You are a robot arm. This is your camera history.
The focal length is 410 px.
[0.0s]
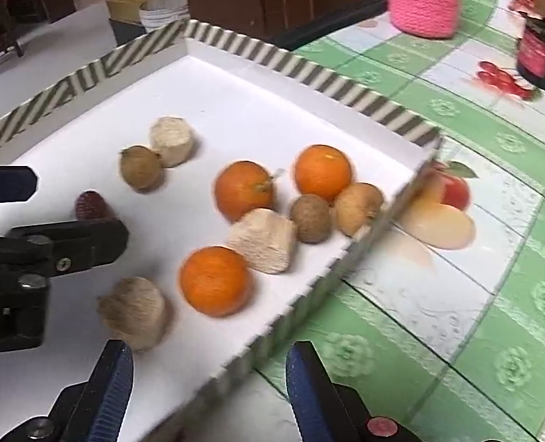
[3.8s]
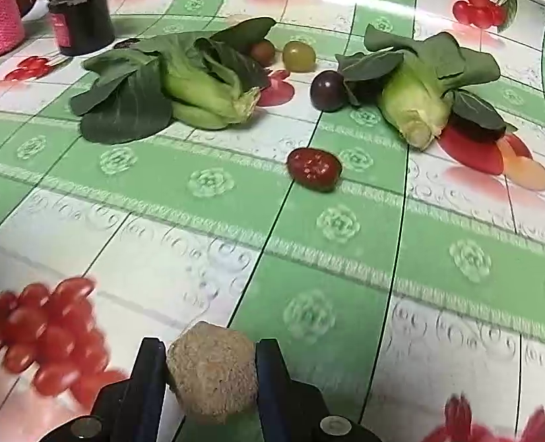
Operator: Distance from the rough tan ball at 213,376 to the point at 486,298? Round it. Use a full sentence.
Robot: A straight line from the point at 486,298 to the rough tan ball at 213,376 would be 5 inches long.
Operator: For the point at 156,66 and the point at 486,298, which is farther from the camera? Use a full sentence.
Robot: From the camera's viewpoint, the farther of the point at 156,66 and the point at 486,298 is the point at 156,66.
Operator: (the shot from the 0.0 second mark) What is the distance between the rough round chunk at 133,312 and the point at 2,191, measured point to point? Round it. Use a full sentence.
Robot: The distance separating the rough round chunk at 133,312 and the point at 2,191 is roughly 4 inches.
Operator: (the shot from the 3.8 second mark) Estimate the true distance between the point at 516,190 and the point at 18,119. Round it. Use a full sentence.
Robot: The segment joining the point at 516,190 and the point at 18,119 has a length of 13 inches.
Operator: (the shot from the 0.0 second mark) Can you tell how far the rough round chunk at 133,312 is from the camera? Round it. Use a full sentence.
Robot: The distance from the camera to the rough round chunk at 133,312 comes out to 6 inches.
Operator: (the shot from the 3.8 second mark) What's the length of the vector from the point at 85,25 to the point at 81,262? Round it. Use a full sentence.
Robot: Measured in 3D, the distance from the point at 85,25 to the point at 81,262 is 10 inches.
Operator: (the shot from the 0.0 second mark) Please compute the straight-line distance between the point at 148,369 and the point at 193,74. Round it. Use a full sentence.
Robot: A straight line from the point at 148,369 to the point at 193,74 would be 9 inches long.
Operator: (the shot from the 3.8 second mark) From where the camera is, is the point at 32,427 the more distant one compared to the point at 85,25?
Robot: No
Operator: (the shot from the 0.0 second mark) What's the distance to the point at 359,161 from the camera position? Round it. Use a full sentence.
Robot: Along the camera's viewing axis, the point at 359,161 is 9 inches out.
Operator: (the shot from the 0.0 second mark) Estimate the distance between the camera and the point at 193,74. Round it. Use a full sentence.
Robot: The camera sees the point at 193,74 at a depth of 12 inches.
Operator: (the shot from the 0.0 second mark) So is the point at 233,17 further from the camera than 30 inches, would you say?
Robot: Yes
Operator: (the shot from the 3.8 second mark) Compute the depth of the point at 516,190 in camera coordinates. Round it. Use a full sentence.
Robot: The camera sees the point at 516,190 at a depth of 9 inches.
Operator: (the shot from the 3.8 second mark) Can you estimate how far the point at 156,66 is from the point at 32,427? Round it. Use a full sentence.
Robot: As the crow flies, the point at 32,427 to the point at 156,66 is 8 inches.
